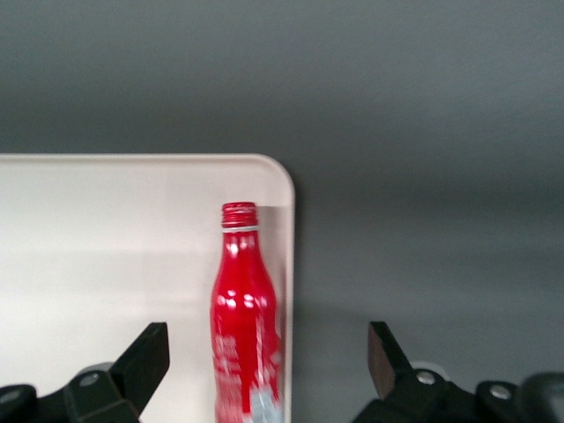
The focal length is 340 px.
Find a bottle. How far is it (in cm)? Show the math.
Pixel: (245, 339)
Opposite edges: (209, 315), (275, 311)
Apparent span = sqrt((275 - 209)^2 + (315 - 311)^2) = 66 px
True span ≈ 5.1 cm
Distance from the camera = focal length * true span / apparent span = 340 * 5.1 / 66 = 26.3 cm
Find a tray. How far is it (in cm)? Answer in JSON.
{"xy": [110, 238], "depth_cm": 31.2}
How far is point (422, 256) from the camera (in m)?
0.292
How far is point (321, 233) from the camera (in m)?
0.300
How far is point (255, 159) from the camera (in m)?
0.302
